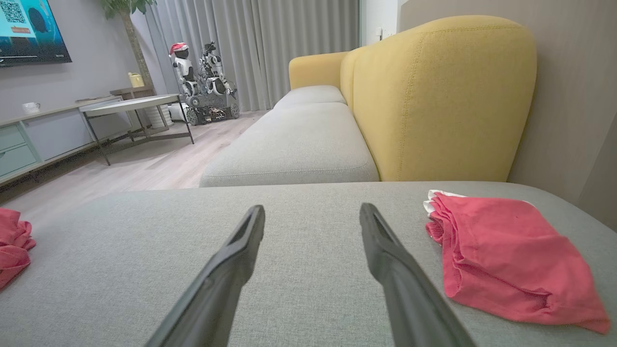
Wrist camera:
Comparing pixel (376, 15) with pixel (306, 53), the object at greater depth is pixel (306, 53).
Comparing pixel (328, 135) with pixel (78, 29), the object at greater depth is pixel (78, 29).
Comparing pixel (466, 263) with pixel (341, 209), the object at greater depth is pixel (341, 209).
Along the camera's viewing axis, pixel (368, 318) is 9.3 inches out.
The distance from pixel (78, 29) to pixel (376, 15) is 119.1 inches.
